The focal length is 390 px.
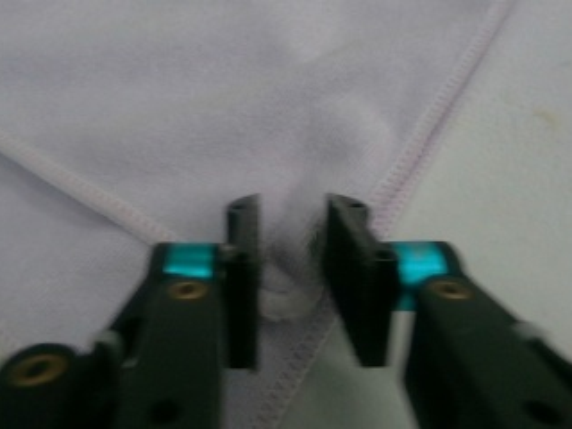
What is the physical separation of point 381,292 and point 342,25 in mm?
129

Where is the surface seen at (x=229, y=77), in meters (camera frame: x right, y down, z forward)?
(-0.021, -0.051, 0.143)

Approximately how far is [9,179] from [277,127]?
0.09 m

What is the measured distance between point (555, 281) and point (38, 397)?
0.12 m

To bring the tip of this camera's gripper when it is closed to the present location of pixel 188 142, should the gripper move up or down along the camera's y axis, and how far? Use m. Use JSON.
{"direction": "up", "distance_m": 0.029}

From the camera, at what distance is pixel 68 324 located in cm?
8.7

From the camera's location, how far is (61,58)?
0.492ft

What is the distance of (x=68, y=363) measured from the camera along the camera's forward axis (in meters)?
0.05

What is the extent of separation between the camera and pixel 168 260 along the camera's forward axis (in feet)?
0.24

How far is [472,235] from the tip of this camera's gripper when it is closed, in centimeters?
5.6

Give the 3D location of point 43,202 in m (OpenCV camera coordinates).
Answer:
(-0.070, -0.003, 0.107)

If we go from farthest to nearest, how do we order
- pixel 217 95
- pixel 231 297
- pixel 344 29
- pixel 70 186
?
pixel 344 29
pixel 217 95
pixel 70 186
pixel 231 297

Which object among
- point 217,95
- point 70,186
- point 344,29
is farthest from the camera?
point 344,29

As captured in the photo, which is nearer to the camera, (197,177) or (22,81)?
(197,177)

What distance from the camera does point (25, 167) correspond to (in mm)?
116

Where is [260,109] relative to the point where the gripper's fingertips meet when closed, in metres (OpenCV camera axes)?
(-0.008, -0.040, 0.014)

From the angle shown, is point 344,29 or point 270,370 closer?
point 270,370

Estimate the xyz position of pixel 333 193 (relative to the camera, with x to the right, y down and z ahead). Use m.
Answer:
(0.012, -0.005, 0.098)

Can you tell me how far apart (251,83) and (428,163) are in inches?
2.63

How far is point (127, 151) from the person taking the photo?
4.54 inches

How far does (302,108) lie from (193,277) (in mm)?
77

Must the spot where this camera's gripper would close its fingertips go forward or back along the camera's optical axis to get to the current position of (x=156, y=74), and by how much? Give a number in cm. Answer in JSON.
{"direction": "forward", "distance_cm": 3.3}

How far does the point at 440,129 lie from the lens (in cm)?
14.0

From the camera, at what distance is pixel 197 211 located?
4.08 inches

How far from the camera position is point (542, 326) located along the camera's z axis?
4.21 inches

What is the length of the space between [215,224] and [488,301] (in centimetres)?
6.3
